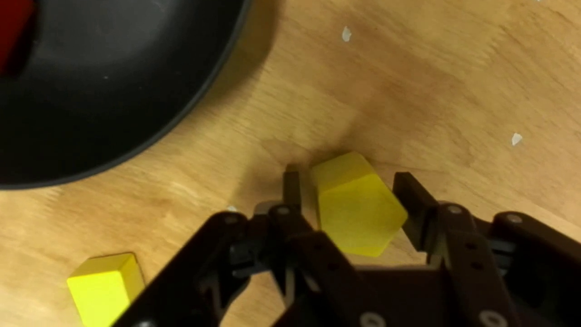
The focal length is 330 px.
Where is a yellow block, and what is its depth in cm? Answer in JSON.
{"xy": [358, 214], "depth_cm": 14.3}
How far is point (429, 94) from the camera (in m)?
0.17
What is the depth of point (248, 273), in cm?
11.8
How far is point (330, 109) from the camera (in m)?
0.17
